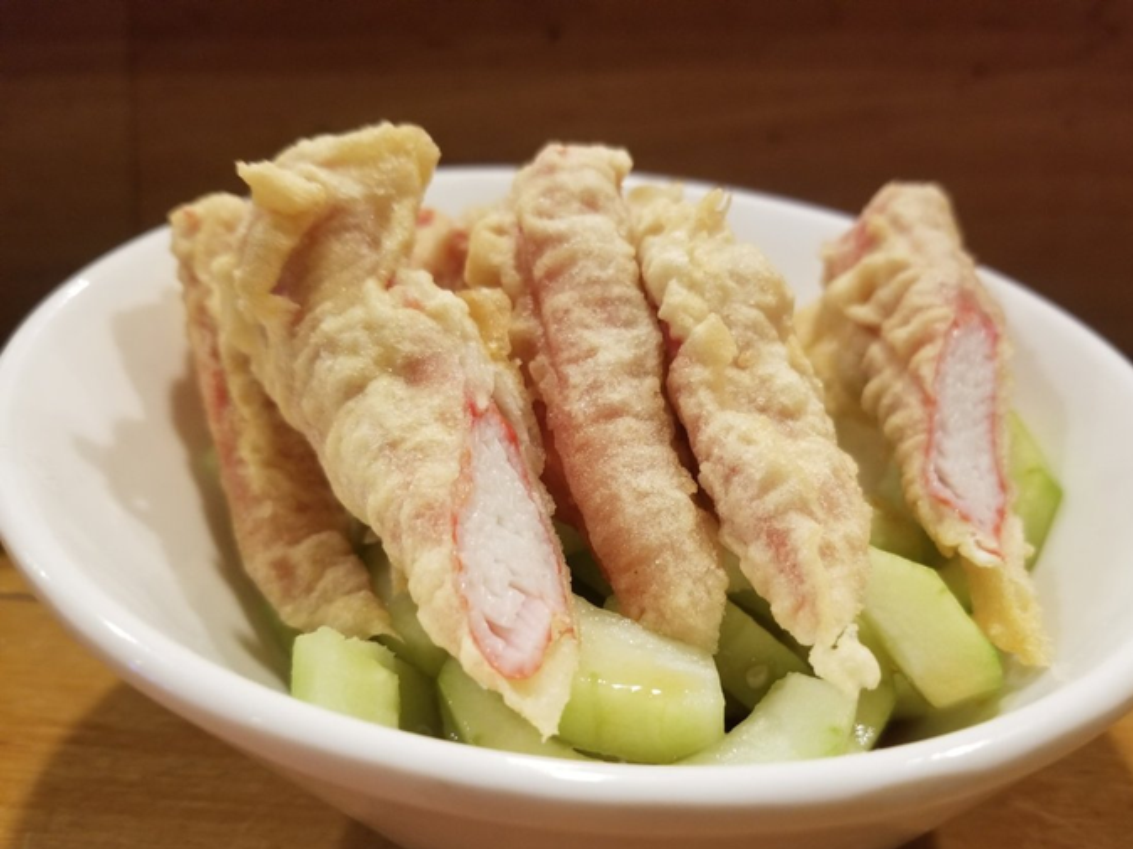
<question>I'd like to know the distance between the fried crab stick seen at 405,407 and the cucumber chunk seen at 789,725. (Unit: centimetres) Round it.</question>
<answer>7 cm</answer>
<question>What's the z-distance of the fried crab stick seen at 405,407 from the camera, in centimetres? Round it.</question>
<answer>23 cm</answer>
<question>distance from camera to the cucumber chunk seen at 789,725, in centimetres? Round it.</question>
<answer>22 cm</answer>
<question>depth of the point at 681,397
(Unit: centimetres) Round it.</question>
<answer>24 cm</answer>
<question>Estimate depth: the point at 350,247. (Unit: centimetres) Round it.</question>
<answer>24 cm</answer>
<question>What is the direct line distance between the point at 938,399 and the point at 681,397, in centimetres? Round it.</question>
<answer>5 cm</answer>
<question>From where this photo was taken, how far away is the point at 938,399, in centimetres? Round it.</question>
<answer>26 cm</answer>
